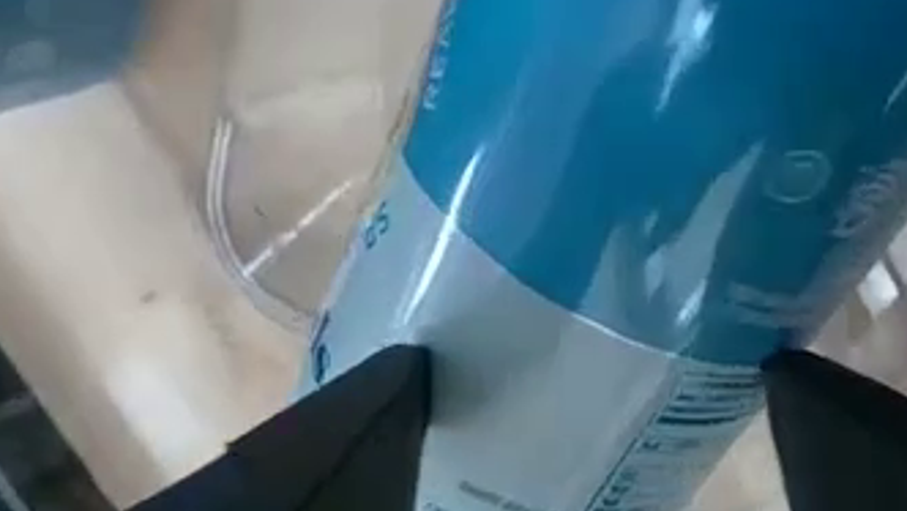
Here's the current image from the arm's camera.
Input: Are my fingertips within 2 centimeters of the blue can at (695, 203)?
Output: No
